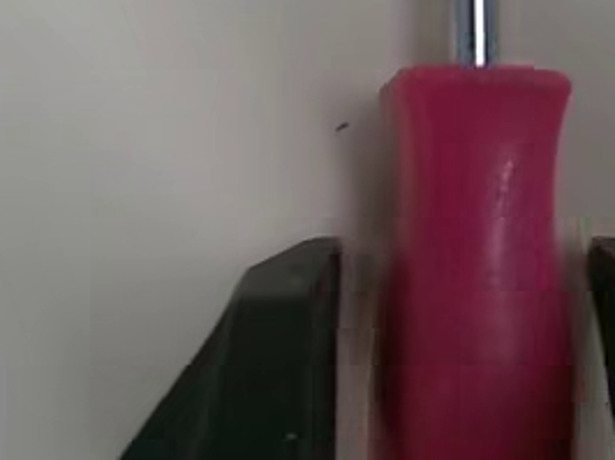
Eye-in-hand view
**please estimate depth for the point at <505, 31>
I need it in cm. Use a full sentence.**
From the viewpoint of this photo, the point at <505, 31> is 9.9cm away.

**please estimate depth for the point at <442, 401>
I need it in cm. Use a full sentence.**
From the viewpoint of this photo, the point at <442, 401> is 8.6cm away.

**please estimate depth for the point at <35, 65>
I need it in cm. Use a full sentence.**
From the viewpoint of this photo, the point at <35, 65> is 10.1cm away.

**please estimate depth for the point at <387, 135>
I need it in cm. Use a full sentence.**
From the viewpoint of this photo, the point at <387, 135> is 10.1cm away.

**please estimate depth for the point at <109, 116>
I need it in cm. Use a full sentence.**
From the viewpoint of this photo, the point at <109, 116> is 10.1cm away.

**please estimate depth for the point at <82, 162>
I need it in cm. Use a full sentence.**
From the viewpoint of this photo, the point at <82, 162> is 10.1cm away.

